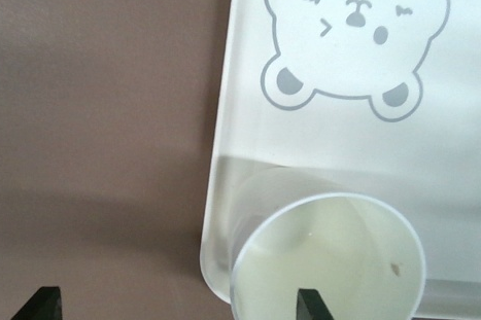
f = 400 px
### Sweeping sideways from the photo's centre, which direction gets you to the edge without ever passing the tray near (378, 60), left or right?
Left.

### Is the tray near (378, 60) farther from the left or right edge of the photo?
Left.

